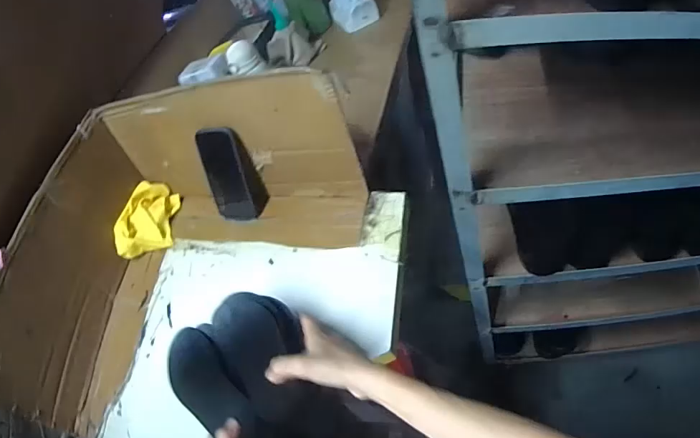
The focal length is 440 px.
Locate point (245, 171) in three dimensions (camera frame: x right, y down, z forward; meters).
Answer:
(-0.173, -0.074, 0.706)

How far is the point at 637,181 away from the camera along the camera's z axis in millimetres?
462

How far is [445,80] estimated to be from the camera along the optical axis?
39.7cm

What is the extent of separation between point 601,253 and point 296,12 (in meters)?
0.97

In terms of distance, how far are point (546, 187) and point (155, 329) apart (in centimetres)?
67.6

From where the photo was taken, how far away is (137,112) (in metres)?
0.71

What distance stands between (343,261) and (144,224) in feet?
1.40

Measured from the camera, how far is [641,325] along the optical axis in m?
0.93

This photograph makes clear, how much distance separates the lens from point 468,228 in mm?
594

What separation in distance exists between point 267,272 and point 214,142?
22.5 centimetres

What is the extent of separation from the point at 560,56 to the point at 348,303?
54.1 cm

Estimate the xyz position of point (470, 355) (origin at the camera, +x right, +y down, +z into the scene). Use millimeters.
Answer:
(363, 439, 1315)

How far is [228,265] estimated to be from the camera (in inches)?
28.93

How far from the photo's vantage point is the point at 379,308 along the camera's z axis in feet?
1.96

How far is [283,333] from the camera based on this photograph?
52.3 cm

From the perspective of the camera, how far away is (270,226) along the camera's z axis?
2.497ft

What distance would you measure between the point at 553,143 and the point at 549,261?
8.79 inches

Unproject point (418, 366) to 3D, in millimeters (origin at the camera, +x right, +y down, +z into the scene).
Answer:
(200, 477, 1351)
